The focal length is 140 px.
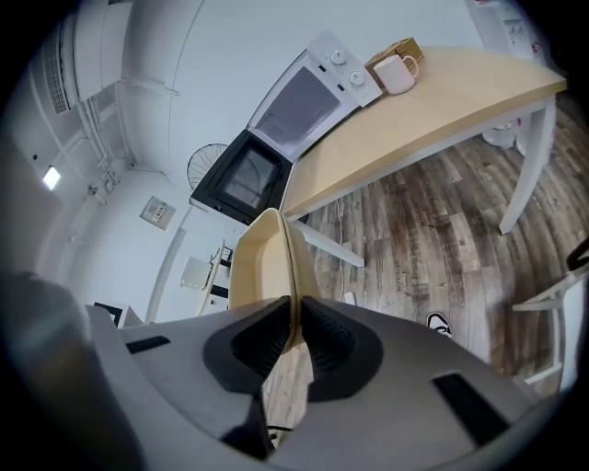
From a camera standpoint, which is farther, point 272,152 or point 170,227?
point 170,227

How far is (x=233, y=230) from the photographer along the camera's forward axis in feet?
9.679

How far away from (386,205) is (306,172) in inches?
34.16

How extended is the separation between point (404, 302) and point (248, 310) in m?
0.945

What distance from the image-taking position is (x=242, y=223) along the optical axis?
36.4 cm

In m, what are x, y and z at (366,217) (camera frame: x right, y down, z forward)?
(0.593, -0.130, 1.106)

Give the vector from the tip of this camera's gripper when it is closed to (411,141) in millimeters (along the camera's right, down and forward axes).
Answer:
(211, -216, 72)

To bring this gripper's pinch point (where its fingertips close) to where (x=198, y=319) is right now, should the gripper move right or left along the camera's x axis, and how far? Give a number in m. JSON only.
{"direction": "left", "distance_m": 0.048}

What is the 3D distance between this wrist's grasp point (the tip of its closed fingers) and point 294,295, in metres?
0.006

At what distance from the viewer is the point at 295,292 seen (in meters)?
0.110

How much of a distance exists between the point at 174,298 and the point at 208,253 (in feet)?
3.602

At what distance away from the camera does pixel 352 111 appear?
0.387 meters

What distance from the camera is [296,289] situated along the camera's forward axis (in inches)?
4.37

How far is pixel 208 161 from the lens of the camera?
3.828 ft

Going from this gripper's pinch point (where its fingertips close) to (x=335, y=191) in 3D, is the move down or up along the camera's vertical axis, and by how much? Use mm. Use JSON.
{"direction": "up", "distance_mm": 153}

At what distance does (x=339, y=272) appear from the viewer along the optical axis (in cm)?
110.5

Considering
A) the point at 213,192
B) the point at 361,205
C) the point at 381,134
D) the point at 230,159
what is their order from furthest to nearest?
1. the point at 361,205
2. the point at 230,159
3. the point at 213,192
4. the point at 381,134

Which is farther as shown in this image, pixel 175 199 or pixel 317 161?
pixel 175 199

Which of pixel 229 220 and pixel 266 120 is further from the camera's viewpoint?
pixel 266 120

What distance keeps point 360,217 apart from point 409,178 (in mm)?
520

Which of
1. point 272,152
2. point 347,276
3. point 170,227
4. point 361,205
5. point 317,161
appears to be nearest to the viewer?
point 317,161

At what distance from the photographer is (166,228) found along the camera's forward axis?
2115 millimetres

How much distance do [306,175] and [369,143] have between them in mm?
224

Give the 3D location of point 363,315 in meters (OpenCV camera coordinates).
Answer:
(0.040, 0.050, 0.072)

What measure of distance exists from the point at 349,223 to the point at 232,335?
1295 millimetres

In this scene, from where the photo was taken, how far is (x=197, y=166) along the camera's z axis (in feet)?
3.893

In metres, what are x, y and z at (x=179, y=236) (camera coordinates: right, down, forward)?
(-2.282, 0.079, 2.264)
